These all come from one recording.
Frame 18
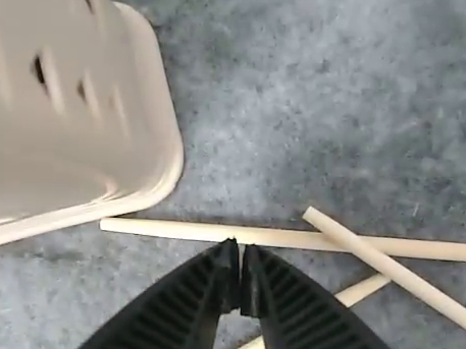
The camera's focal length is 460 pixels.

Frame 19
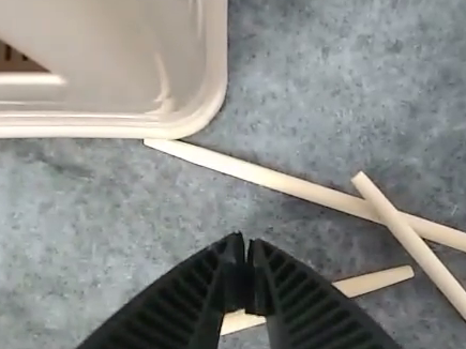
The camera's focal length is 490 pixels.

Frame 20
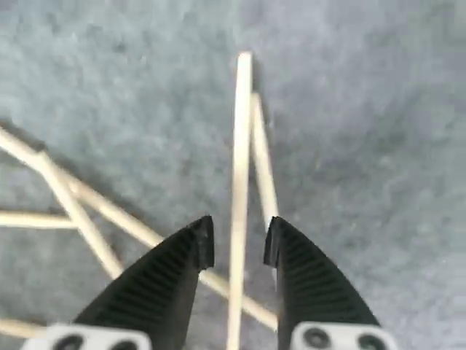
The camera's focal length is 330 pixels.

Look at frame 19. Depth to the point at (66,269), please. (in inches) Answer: The camera sees the point at (66,269) at a depth of 5.9 inches.
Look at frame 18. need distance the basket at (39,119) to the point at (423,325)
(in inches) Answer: Taking depth into account, the basket at (39,119) and the point at (423,325) are 4.9 inches apart.
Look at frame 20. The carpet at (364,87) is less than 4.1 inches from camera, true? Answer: Nope.
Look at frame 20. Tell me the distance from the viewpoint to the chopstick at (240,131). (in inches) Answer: Along the camera's viewing axis, the chopstick at (240,131) is 5.2 inches out.
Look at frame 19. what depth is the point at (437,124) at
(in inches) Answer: The distance from the camera to the point at (437,124) is 5.8 inches.
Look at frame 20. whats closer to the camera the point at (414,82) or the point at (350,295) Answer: Between the point at (414,82) and the point at (350,295), the lens is nearest to the point at (350,295).
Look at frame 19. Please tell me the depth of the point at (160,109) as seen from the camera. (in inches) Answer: From where the picture was taken, the point at (160,109) is about 5.6 inches away.
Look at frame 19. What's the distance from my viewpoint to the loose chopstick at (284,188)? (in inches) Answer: The distance between the lens and the loose chopstick at (284,188) is 5.8 inches.
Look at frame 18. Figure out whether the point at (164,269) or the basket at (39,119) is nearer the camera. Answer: Of the basket at (39,119) and the point at (164,269), the shallower in depth is the basket at (39,119).
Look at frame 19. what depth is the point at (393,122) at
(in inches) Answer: By my estimate, the point at (393,122) is 5.8 inches from the camera.
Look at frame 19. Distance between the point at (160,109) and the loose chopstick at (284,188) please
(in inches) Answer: The distance separating the point at (160,109) and the loose chopstick at (284,188) is roughly 1.7 inches.
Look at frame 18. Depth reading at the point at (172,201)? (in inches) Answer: The range from the camera to the point at (172,201) is 6.4 inches.
